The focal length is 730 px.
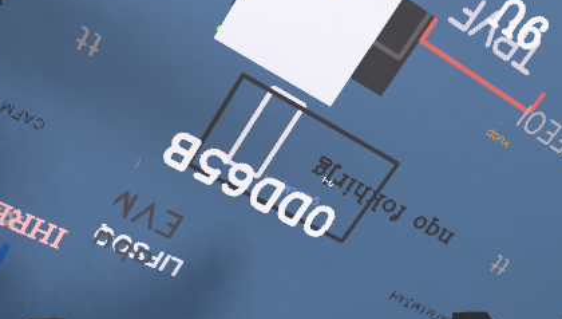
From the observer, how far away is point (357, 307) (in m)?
0.393

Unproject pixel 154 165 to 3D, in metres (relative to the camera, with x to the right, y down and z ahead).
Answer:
(-0.059, 0.003, 0.346)

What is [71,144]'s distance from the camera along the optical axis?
1.106ft

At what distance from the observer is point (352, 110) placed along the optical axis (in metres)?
0.346

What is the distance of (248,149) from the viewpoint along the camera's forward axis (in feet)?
1.142

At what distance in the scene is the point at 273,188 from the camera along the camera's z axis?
358mm

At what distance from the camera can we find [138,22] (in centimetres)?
31.9

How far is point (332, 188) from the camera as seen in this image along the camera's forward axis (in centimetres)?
36.2

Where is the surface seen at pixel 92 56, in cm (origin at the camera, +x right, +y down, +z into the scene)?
(-8.1, -4.4, 32.2)

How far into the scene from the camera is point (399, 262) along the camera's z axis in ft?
1.261

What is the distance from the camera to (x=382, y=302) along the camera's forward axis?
15.51 inches
